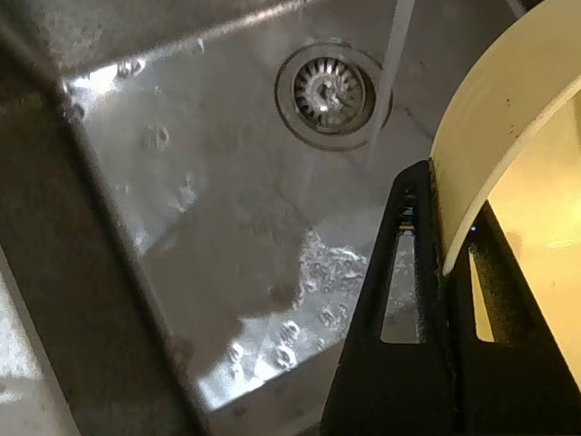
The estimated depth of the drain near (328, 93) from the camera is 541 millimetres.
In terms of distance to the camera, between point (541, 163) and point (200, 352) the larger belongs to point (200, 352).
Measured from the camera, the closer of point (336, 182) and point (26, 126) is point (26, 126).
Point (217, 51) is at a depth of 549 millimetres.
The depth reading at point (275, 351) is 489 millimetres.
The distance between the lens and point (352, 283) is 497 millimetres.
